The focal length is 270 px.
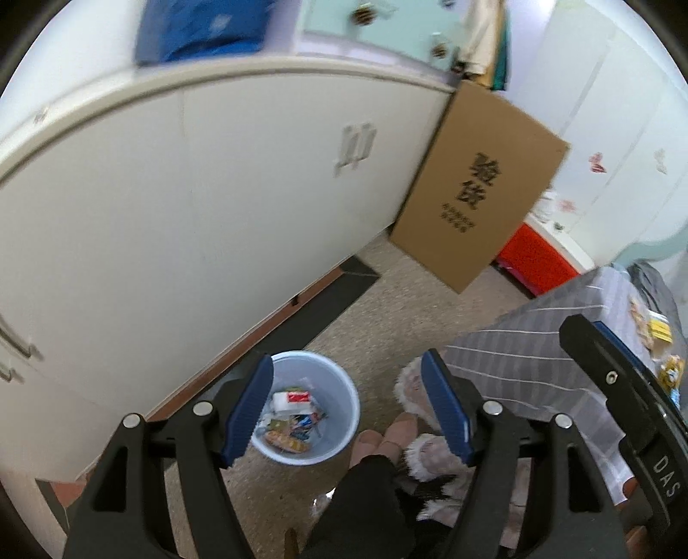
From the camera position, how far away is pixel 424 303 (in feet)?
3.53

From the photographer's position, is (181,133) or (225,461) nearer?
(225,461)

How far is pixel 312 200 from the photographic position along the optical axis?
57.2 cm

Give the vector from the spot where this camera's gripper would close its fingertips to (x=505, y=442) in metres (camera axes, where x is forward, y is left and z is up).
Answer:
(-0.074, -0.047, -0.011)

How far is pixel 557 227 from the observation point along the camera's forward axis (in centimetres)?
114.7

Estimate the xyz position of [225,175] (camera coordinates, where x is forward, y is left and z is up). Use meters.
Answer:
(0.337, 0.179, 0.165)

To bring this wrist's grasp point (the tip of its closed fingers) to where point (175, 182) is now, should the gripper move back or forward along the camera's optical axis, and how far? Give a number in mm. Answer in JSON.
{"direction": "forward", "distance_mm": 142}

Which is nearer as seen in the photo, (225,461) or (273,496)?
(225,461)

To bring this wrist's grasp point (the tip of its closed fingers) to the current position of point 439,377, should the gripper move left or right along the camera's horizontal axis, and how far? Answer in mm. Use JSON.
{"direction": "right", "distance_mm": 37}

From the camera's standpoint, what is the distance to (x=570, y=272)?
100.8 centimetres

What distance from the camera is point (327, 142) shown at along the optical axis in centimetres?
46.5

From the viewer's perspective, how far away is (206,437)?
0.205ft

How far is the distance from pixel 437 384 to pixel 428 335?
0.95 metres

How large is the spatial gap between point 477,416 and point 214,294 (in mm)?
535

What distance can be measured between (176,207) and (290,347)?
0.62 meters

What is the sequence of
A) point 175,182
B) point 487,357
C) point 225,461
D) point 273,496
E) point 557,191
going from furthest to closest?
point 557,191
point 273,496
point 487,357
point 175,182
point 225,461

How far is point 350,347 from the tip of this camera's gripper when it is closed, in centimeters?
77.2

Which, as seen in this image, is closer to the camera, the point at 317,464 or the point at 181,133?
the point at 181,133

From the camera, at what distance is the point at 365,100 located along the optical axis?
1.472 ft

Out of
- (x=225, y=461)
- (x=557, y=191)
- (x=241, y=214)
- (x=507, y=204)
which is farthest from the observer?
(x=557, y=191)

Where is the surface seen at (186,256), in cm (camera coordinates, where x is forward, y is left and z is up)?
(37.5, 26.0, 5.0)

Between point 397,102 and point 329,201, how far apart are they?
315 mm

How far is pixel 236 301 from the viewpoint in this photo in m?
0.59

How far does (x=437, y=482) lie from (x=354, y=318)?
0.66m

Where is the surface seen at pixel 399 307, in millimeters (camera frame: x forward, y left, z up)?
(1033, -211, -79)

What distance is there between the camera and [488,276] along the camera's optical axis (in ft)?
4.25

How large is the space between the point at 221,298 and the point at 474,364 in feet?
1.72
